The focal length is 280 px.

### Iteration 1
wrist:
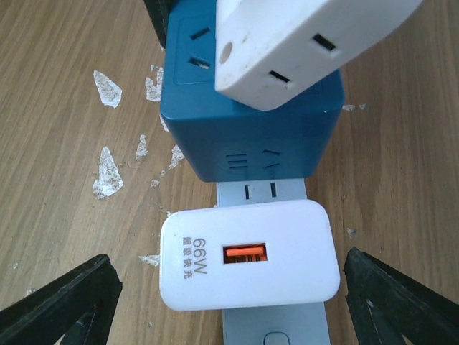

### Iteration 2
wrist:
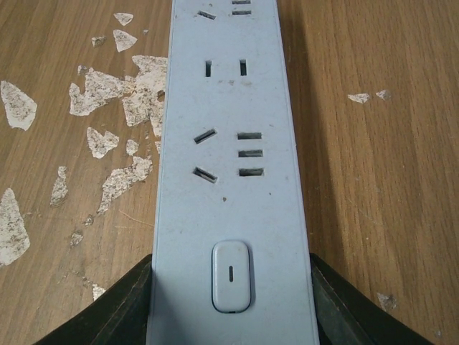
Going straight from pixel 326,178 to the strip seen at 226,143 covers five centimetres.
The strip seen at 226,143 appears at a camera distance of ten centimetres.
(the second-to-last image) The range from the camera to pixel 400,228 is sixteen centimetres.
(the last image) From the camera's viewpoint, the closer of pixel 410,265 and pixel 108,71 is pixel 410,265.
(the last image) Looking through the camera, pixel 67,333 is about six centimetres away.
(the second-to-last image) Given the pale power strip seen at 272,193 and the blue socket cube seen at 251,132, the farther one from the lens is the pale power strip.
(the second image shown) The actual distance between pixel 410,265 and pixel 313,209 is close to four centimetres.
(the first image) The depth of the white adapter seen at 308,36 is five centimetres.
